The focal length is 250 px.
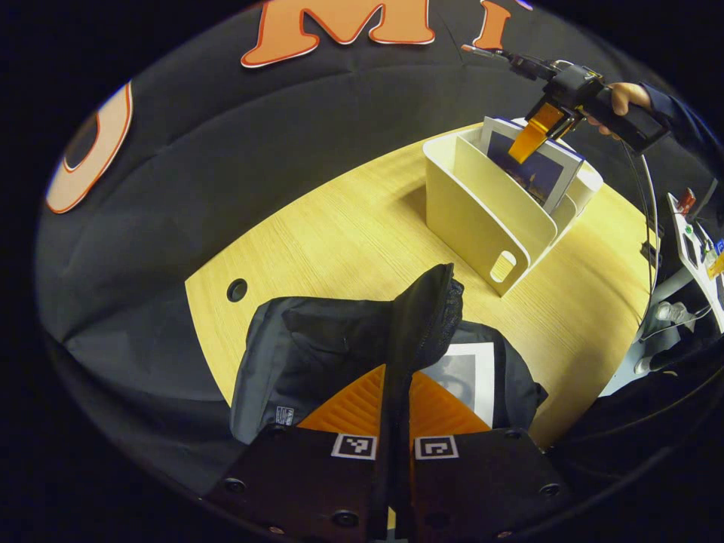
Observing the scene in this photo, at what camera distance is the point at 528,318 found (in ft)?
1.092

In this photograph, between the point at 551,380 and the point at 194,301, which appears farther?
the point at 194,301

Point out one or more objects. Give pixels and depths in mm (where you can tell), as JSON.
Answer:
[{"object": "table", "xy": [335, 227], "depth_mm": 507}, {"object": "bag", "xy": [335, 354], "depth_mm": 319}, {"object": "shelf", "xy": [486, 219], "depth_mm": 278}, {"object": "standing book", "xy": [542, 170], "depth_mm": 250}, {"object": "white-bordered book", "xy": [467, 377]}]

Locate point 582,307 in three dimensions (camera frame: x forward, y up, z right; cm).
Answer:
(31.1, -7.6, 41.4)

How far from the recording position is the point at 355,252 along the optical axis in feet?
1.529

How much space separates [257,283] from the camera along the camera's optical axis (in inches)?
18.87

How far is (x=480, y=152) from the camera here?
304mm

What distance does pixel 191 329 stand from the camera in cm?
48.8

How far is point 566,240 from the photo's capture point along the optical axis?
384 mm

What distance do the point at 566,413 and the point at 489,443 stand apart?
0.404m

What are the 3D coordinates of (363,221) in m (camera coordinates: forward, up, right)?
(0.501, 0.120, 0.002)

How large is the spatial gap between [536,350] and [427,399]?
33.6 centimetres

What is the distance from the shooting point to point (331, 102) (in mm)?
351

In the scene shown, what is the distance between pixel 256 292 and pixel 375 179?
40.4cm

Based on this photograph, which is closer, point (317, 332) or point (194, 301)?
point (317, 332)

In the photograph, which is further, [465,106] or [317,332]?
[465,106]

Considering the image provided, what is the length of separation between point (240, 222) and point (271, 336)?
0.330 m

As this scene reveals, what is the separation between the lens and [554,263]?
0.368m
